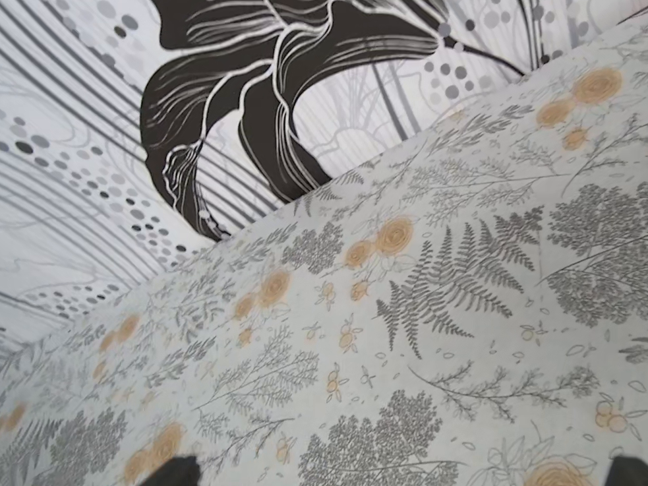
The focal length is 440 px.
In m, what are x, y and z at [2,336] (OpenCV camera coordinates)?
(-0.487, 0.134, 0.802)

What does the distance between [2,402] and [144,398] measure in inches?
14.26

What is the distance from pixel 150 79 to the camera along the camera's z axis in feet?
1.503

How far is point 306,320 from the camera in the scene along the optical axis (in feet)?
1.378

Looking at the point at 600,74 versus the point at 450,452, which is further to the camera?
the point at 600,74

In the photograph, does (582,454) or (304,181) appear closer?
(582,454)

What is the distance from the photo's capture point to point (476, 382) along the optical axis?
28.5 cm

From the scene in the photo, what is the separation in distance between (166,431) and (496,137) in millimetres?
408

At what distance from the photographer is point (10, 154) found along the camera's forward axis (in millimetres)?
541

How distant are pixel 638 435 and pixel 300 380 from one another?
0.834ft

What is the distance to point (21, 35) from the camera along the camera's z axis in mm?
441

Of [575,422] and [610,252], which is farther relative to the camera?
[610,252]

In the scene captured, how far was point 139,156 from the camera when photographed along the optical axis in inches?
20.73

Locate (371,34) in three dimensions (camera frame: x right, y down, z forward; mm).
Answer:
(46, -178, 398)

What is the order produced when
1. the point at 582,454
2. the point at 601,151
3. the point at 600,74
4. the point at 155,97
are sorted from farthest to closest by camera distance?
1. the point at 155,97
2. the point at 600,74
3. the point at 601,151
4. the point at 582,454

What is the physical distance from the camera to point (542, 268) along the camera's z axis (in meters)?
0.292

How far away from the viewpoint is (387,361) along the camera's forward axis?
341 millimetres

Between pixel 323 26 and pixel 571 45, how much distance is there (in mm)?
233

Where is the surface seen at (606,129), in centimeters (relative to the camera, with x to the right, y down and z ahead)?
(22.0, -8.3, 30.9)

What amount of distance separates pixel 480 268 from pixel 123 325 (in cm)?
49.7

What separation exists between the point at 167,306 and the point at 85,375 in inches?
5.65

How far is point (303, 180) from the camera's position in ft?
1.722

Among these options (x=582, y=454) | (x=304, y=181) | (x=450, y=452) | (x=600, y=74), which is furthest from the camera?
(x=304, y=181)
